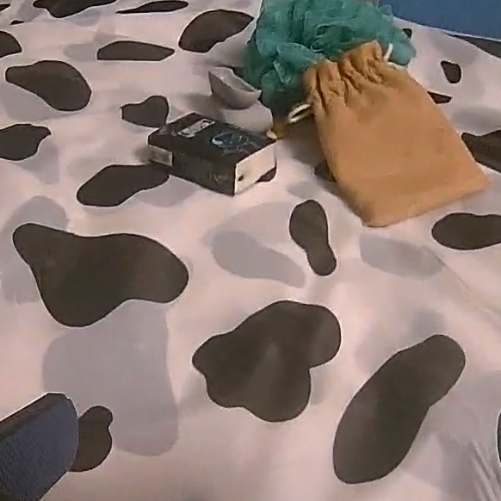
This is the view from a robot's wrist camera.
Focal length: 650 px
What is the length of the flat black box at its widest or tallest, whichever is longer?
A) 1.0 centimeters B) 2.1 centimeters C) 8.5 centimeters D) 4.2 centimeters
C)
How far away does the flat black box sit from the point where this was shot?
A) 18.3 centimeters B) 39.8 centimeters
B)
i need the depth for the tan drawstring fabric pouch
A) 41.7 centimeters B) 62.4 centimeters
A)
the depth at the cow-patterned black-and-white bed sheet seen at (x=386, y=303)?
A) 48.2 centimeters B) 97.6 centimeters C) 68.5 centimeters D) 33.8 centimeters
D)
